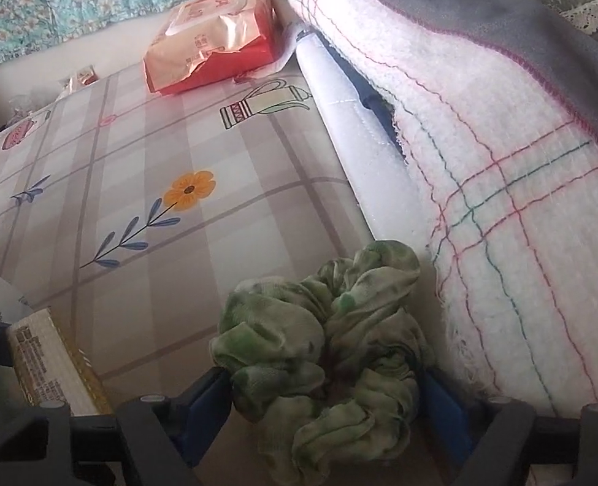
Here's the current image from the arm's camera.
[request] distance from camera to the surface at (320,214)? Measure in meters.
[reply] 0.237 meters
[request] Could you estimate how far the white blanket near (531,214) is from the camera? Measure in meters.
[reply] 0.130 meters
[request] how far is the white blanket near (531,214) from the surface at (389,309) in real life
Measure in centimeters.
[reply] 5.5 centimeters
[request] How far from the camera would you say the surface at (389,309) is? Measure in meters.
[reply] 0.144 meters
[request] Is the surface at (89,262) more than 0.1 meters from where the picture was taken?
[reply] yes
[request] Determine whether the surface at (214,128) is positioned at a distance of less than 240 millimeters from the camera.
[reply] no
